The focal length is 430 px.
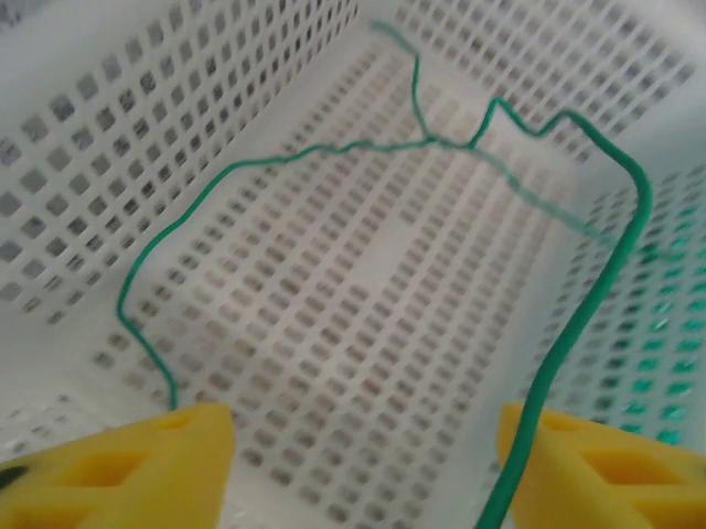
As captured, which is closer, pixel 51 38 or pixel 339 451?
pixel 51 38

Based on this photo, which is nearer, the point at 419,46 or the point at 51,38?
the point at 51,38

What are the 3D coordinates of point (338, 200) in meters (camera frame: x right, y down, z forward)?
(-0.012, -0.037, 0.247)

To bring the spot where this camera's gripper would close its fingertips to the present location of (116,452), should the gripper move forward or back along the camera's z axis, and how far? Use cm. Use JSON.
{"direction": "back", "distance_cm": 2.1}

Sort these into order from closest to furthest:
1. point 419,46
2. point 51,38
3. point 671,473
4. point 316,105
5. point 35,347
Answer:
point 671,473 → point 51,38 → point 35,347 → point 316,105 → point 419,46

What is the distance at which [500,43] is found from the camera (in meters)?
0.27

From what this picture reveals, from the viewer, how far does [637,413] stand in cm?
17.7

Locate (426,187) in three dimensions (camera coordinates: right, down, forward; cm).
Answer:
(4.2, -4.8, 26.8)

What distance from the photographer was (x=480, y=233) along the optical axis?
27.0 cm

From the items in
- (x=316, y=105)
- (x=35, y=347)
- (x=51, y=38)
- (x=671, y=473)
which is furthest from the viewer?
(x=316, y=105)

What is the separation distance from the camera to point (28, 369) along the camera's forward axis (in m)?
0.17

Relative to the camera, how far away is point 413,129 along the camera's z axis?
27.9 centimetres

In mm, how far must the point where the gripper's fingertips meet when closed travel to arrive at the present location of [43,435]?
117

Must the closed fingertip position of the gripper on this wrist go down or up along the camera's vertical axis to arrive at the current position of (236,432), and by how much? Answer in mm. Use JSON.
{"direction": "down", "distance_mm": 41}

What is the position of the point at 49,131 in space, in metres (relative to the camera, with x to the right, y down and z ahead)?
(-0.091, -0.039, 0.125)

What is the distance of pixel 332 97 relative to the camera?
0.27m

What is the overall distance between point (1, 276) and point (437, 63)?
26.9 centimetres

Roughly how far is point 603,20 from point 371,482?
0.900 feet

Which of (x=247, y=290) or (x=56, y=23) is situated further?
(x=247, y=290)

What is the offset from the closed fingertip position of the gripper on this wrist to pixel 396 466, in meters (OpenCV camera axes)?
(0.018, 0.065, 0.120)

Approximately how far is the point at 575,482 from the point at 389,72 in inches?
10.90

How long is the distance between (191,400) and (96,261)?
73 millimetres

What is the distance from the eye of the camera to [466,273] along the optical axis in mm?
259

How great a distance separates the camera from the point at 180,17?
14.6cm

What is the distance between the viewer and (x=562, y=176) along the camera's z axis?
0.30m

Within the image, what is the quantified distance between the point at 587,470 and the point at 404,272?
0.18 meters

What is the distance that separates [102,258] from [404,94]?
0.20m
